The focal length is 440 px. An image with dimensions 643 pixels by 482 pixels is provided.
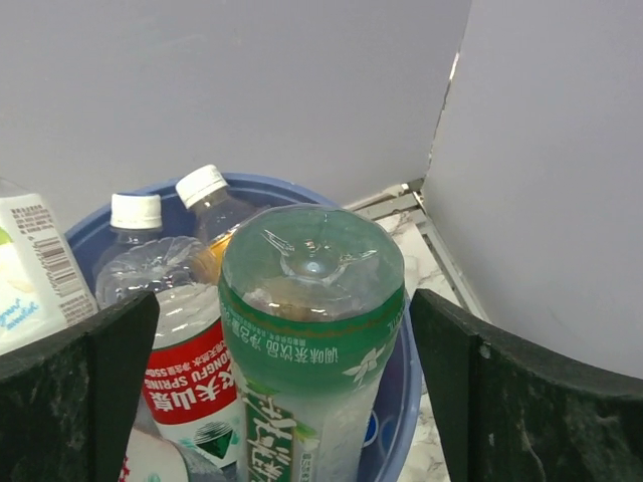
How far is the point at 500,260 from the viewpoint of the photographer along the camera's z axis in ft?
1.666

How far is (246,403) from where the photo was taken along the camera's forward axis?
16.0 cm

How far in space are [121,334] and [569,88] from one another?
1.201ft

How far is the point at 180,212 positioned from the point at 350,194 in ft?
1.161

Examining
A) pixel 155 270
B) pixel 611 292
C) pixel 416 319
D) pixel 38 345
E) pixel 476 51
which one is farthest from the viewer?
pixel 476 51

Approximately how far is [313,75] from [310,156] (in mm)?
112

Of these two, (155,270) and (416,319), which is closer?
(416,319)

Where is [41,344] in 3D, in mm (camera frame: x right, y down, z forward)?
(-62, 23, 92)

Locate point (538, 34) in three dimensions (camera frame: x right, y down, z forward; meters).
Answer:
(0.174, -0.167, 0.358)

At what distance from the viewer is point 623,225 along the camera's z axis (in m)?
0.336

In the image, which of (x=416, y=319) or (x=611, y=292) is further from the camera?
(x=611, y=292)

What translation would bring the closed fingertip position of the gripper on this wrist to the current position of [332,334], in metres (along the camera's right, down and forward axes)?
(0.017, 0.008, -0.023)

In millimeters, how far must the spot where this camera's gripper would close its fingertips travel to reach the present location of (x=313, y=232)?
25

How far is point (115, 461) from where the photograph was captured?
0.112m

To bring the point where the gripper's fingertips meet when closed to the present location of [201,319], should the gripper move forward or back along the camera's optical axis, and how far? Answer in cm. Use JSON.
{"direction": "forward", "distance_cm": 6.8}

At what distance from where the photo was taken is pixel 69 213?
44.5 cm

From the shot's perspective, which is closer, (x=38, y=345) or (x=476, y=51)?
(x=38, y=345)

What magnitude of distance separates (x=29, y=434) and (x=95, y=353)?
27 millimetres

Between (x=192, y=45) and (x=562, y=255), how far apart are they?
1.227 feet

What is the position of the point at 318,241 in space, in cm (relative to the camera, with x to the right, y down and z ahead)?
(-0.1, 0.0, 14.8)

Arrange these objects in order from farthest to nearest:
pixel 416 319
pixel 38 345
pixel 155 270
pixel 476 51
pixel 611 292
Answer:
pixel 476 51 > pixel 611 292 > pixel 155 270 > pixel 416 319 > pixel 38 345

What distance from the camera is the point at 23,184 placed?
0.396 m

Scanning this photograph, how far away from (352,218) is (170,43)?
0.886ft

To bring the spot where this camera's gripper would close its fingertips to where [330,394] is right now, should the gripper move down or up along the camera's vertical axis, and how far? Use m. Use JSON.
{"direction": "down", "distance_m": 0.030}

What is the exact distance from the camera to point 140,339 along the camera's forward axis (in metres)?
0.130

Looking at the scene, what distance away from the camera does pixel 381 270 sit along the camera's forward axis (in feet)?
0.458

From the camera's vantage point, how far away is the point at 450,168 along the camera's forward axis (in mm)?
560
